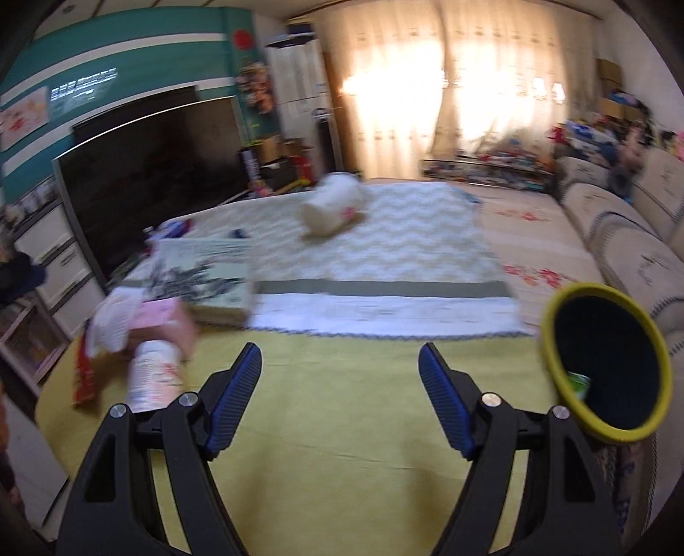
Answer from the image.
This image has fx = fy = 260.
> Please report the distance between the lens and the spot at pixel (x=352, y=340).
approximately 206 mm
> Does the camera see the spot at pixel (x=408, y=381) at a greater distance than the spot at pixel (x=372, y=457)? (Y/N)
Y
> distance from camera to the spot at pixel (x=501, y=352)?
approximately 167 mm
